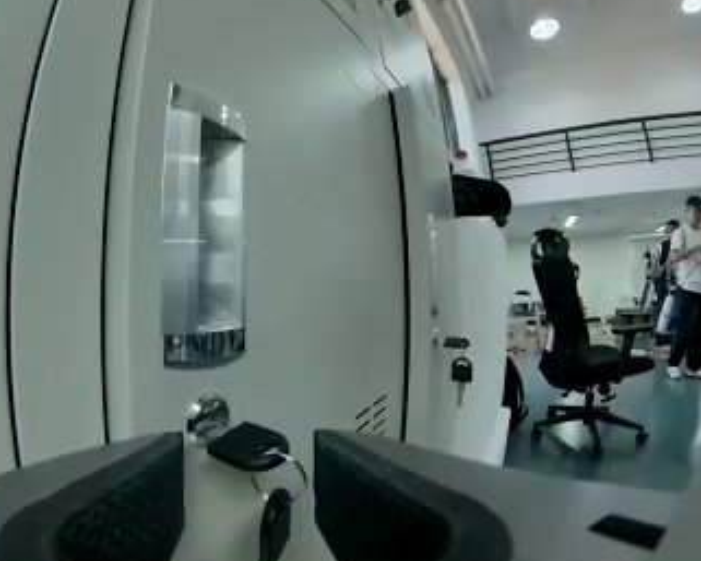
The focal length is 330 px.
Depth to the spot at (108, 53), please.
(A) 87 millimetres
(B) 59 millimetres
A
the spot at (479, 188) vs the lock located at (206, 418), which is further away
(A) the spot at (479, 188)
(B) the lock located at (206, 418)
A
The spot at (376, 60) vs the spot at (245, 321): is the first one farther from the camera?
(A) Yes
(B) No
A
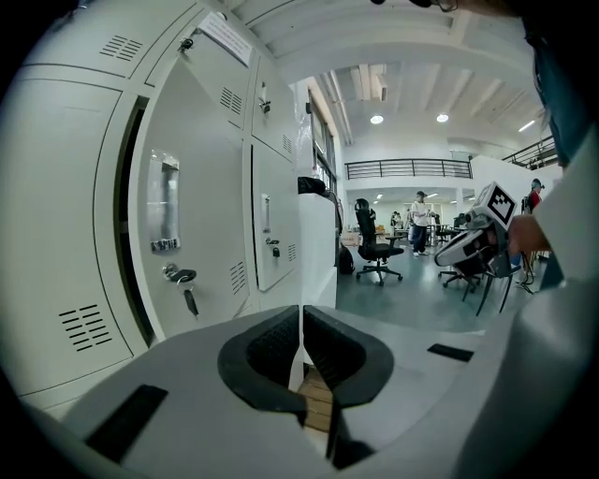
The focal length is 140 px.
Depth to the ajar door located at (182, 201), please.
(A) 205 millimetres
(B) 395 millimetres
A
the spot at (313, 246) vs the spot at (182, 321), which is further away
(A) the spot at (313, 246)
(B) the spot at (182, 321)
A
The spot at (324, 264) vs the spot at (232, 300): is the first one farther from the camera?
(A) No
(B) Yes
B
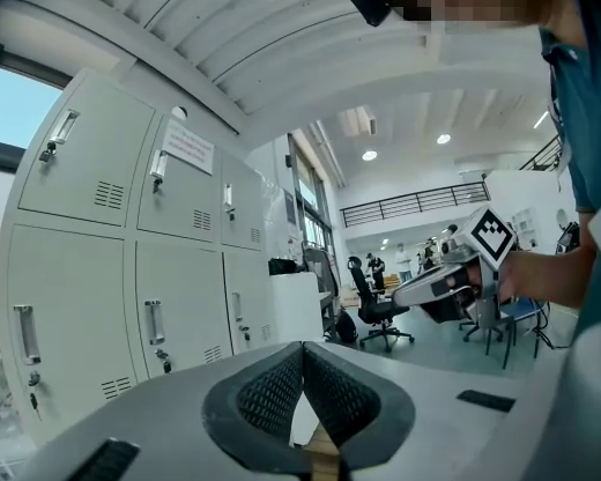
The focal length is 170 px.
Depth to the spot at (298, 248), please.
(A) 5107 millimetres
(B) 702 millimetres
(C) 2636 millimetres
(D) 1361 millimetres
C
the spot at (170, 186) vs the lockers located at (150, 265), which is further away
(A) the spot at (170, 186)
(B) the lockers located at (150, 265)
A
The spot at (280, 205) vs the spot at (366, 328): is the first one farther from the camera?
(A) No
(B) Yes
A
